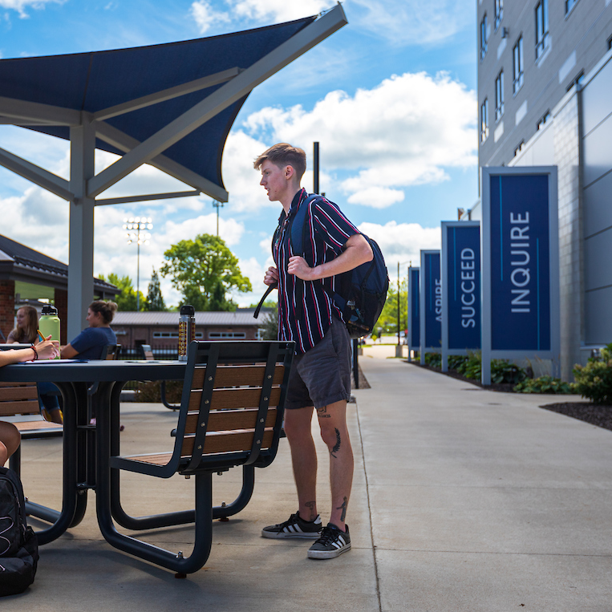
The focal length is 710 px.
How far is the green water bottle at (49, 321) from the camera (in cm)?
398.4
